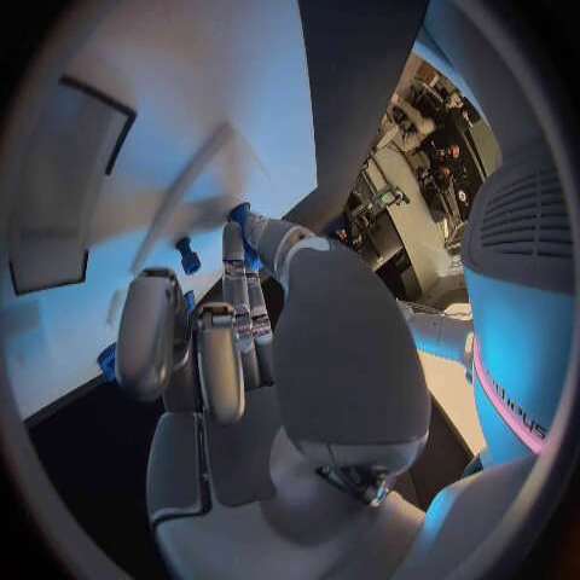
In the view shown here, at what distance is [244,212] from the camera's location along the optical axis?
12.3 centimetres

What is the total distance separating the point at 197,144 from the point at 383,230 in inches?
58.56

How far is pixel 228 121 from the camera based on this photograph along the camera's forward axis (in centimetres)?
6.2

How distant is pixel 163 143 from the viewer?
1.88 inches

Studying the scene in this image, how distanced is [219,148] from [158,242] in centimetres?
6.2

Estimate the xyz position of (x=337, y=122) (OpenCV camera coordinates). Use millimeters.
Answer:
(47, -121, 115)

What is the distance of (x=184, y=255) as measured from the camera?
104mm

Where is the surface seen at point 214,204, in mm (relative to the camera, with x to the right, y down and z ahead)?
(-50, -47, 101)

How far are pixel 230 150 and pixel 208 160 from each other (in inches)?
0.51

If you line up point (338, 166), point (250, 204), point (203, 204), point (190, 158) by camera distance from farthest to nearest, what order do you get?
point (338, 166) → point (250, 204) → point (203, 204) → point (190, 158)

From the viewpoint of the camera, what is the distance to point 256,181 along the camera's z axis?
0.379ft

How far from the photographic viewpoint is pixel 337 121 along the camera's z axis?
0.374 ft

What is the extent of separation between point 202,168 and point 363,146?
0.228 m

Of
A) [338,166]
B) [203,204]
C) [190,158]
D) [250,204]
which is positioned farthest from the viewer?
[338,166]

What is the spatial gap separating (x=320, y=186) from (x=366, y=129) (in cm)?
9.3

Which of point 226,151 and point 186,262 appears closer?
point 226,151

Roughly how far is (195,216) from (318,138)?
0.116 m

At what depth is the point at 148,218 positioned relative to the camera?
0.071 metres

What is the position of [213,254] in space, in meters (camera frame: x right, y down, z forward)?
(-0.078, -0.029, 0.163)

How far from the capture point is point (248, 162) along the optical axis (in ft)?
0.302

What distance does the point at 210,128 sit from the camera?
59 millimetres

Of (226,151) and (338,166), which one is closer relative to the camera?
(226,151)

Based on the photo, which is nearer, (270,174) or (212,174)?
(212,174)
